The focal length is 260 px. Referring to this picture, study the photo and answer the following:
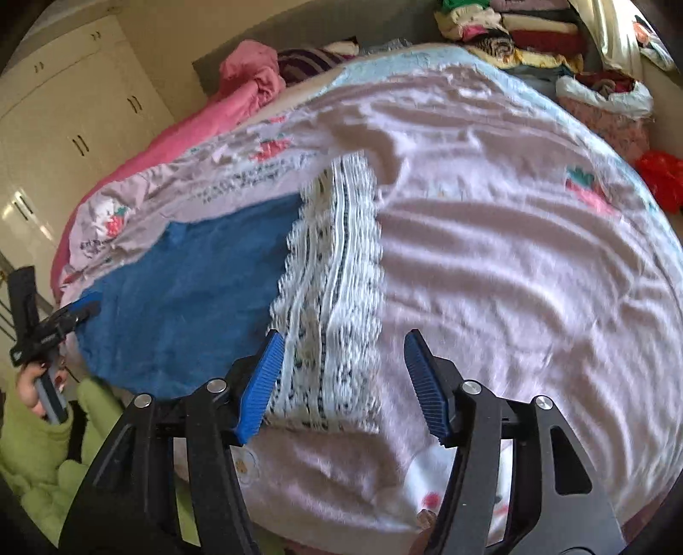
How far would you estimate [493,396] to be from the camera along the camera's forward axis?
2.58 inches

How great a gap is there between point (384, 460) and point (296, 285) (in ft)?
0.403

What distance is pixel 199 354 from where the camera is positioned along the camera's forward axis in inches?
7.05

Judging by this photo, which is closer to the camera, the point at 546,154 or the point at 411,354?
the point at 411,354

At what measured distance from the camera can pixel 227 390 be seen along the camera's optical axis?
2.84 inches

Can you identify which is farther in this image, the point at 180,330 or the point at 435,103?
the point at 435,103

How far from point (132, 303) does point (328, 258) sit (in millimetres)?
296

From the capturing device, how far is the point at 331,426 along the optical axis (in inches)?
4.95

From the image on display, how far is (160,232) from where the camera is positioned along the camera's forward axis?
39.5cm

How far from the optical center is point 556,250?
0.134 meters

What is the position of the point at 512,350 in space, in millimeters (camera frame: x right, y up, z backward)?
(91, -41, -114)

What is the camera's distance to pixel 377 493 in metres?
0.099

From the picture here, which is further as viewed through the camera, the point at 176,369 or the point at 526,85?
the point at 526,85

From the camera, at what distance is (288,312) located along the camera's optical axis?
0.168 metres

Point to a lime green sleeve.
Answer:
(39,453)

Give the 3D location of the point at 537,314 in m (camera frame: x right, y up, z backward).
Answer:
(0.111, -0.024, -0.117)

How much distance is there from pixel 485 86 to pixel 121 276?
2.345 feet

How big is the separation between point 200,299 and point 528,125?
0.377m
